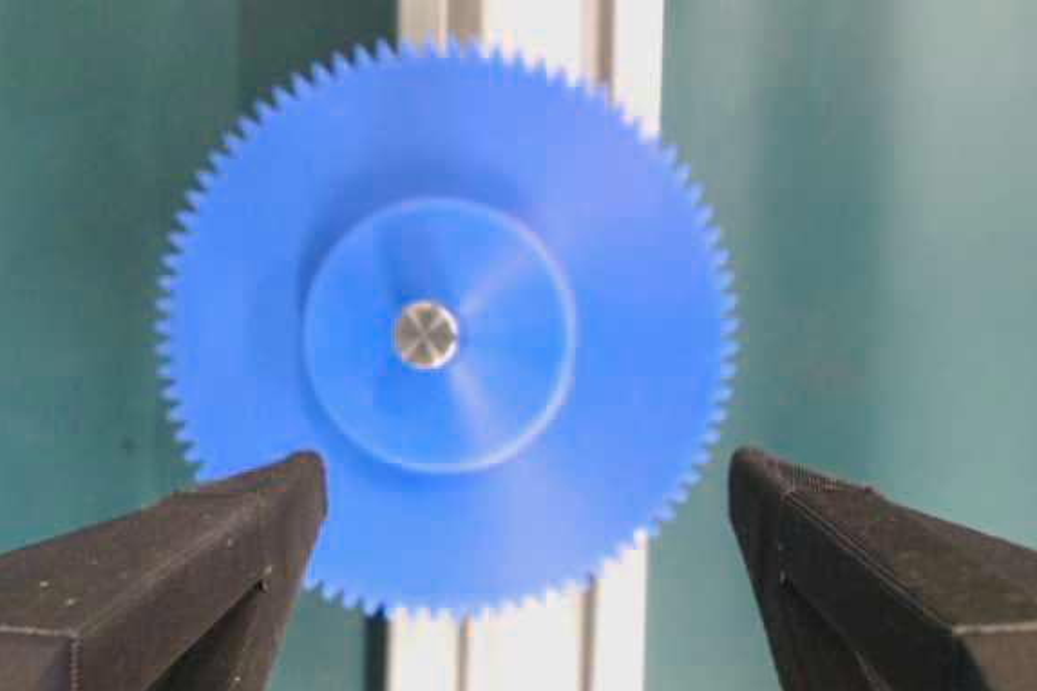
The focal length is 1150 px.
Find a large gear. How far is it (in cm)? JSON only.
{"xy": [446, 335], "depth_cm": 21.1}
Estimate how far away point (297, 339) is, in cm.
22.9
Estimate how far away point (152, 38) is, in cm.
28.6
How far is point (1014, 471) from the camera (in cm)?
28.7
